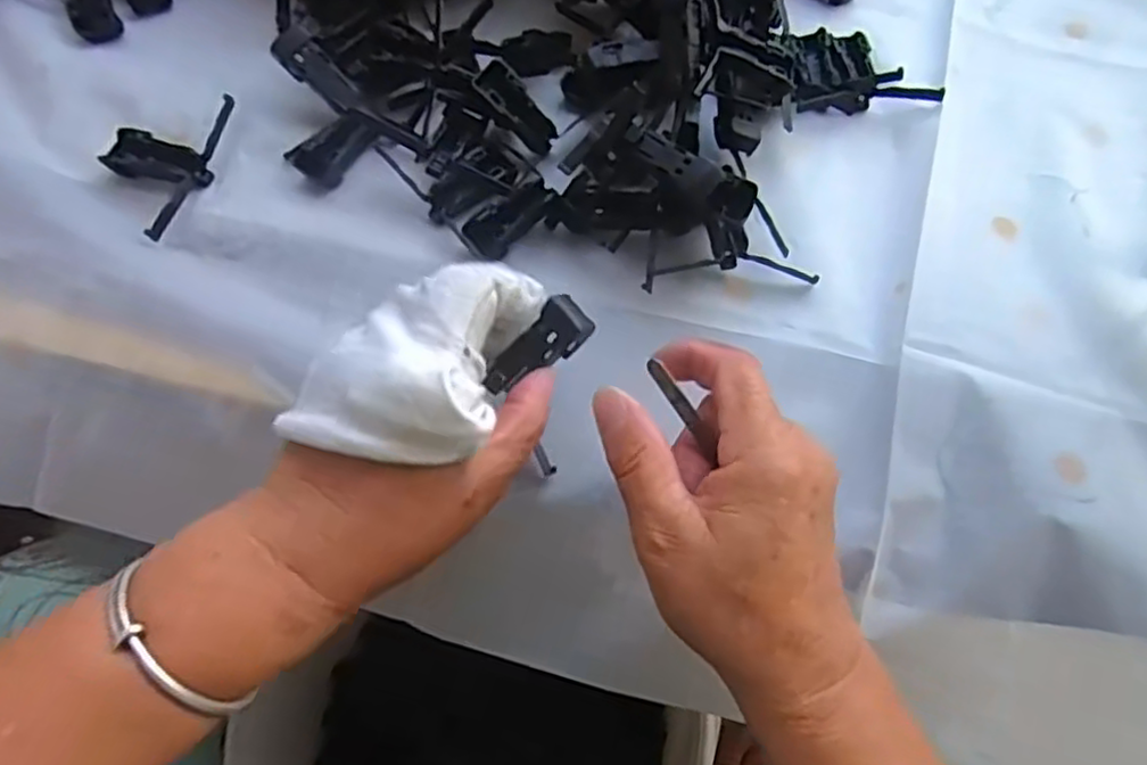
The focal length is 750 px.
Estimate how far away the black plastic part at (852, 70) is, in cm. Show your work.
Opposite edges: (795, 109), (943, 88)
Actual size ≈ 8.4 cm
Apparent size = √((943 − 795)² + (109 − 88)²) = 149 px
Distance = focal length × actual size ÷ apparent size = 750 × 8.4 ÷ 149 = 42.3 cm
